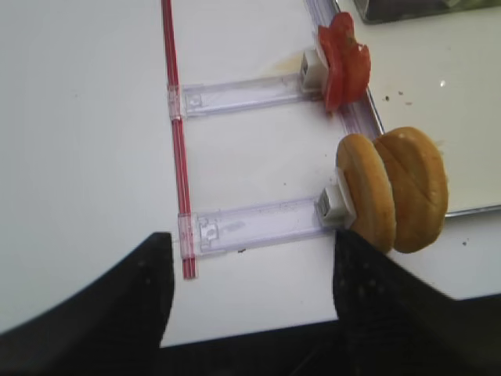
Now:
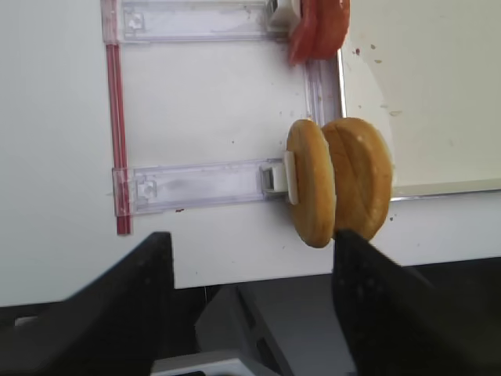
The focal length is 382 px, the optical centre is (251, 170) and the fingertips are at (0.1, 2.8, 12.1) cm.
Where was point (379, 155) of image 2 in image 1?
[423, 143]
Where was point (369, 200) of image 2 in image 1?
[425, 185]
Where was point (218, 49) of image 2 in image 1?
[263, 112]
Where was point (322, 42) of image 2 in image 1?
[350, 85]
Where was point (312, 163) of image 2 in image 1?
[360, 158]
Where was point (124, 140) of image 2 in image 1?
[188, 191]
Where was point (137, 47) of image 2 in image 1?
[197, 119]
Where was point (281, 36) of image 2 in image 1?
[315, 95]
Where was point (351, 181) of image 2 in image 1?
[403, 177]
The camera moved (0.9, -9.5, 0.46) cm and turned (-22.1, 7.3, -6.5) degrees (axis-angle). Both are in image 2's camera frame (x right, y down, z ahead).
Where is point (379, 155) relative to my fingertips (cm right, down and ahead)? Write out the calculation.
In image 1: (423, 143)
Lens distortion: small
Without the rotation = (423, 143) rotated by (22.1, -7.3, 6.5) degrees = (391, 7)
Shift in y = 7 - 155 = -148 px
Pixels from centre = 7 - 170 = -163 px
Depth = (focal length * move down - pixels from centre * move ahead) / shift = (382 * (-9.5) - (-163) * 0.46) / (-148) = (-3629 - (-74.98)) / (-148) = -3554.02 / (-148) = 24.0 cm
Right of the camera = (x - centre x) * depth / focal length = (379 - 251) * 24.0 / 382 = 8.0 cm
Down from the camera = (y - centre y) * depth / focal length = (155 - 170) * 24.0 / 382 = -0.9 cm
From the fingertips = (right, down, depth) - fingertips = (8.0, -0.9, 24.0) - (0.1, 2.8, 12.1) = (7.9, -3.7, 11.9) cm
Is that point where the fingertips would close? no
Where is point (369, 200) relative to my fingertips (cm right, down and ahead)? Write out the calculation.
In image 1: (425, 185)
Lens distortion: small
Without the rotation = (425, 185) rotated by (22.1, -7.3, 6.5) degrees = (382, 53)
Shift in y = 53 - 200 = -147 px
Pixels from centre = 53 - 170 = -117 px
Depth = (focal length * move down - pixels from centre * move ahead) / shift = (382 * (-9.5) - (-117) * 0.46) / (-147) = (-3629 - (-53.82)) / (-147) = -3575.18 / (-147) = 24.3 cm
Right of the camera = (x - centre x) * depth / focal length = (369 - 251) * 24.3 / 382 = 7.5 cm
Down from the camera = (y - centre y) * depth / focal length = (200 - 170) * 24.3 / 382 = 1.9 cm
From the fingertips = (right, down, depth) - fingertips = (7.5, 1.9, 24.3) - (0.1, 2.8, 12.1) = (7.4, -0.9, 12.2) cm
Is that point where the fingertips would close? no
